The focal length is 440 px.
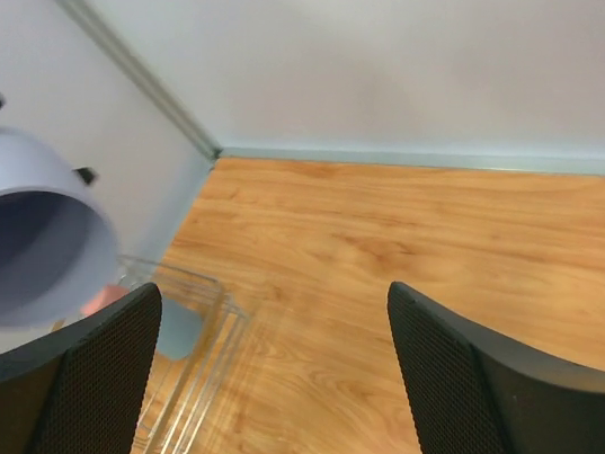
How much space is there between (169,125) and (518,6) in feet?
2.120

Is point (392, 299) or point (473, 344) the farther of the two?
point (392, 299)

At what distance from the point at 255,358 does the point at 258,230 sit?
0.725ft

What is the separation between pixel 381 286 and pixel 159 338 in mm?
311

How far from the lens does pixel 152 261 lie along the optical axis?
2.814 feet

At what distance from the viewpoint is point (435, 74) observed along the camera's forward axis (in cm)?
53.3

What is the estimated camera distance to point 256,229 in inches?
29.05

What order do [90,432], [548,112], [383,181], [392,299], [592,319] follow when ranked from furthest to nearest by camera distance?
[383,181] → [548,112] → [592,319] → [392,299] → [90,432]

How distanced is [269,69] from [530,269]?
439 millimetres

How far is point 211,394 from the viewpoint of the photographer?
602mm

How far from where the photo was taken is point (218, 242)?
0.763 m

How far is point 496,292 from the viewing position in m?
0.503

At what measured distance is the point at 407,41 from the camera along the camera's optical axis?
0.507 meters

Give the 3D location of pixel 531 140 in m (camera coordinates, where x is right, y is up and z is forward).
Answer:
(0.285, 0.108, 0.558)

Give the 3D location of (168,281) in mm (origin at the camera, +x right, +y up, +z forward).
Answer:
(-242, -97, 772)

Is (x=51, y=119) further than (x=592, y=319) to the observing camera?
Yes

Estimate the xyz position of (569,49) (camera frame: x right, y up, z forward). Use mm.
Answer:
(260, 173, 438)

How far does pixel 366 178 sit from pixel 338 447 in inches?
15.06

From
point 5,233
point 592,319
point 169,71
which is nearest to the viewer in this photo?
point 5,233

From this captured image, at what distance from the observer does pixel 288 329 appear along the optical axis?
0.602 meters

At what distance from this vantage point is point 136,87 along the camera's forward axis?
79.5cm

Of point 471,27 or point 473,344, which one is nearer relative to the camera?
point 473,344

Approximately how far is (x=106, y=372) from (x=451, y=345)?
0.262 feet
